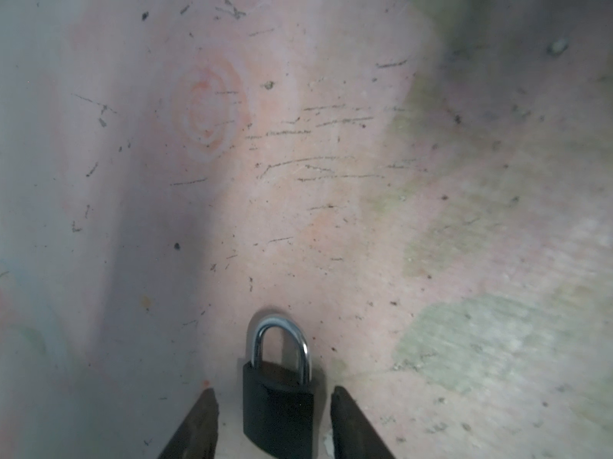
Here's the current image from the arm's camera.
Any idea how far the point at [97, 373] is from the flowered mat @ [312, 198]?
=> roughly 147 millimetres
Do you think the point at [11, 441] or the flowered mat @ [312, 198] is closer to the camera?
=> the flowered mat @ [312, 198]
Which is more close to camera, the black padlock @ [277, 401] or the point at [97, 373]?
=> the black padlock @ [277, 401]
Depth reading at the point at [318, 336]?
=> roughly 103 millimetres
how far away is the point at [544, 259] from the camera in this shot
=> roughly 91 millimetres
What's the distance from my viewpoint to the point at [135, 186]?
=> roughly 115 millimetres
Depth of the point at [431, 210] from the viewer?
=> roughly 96 millimetres
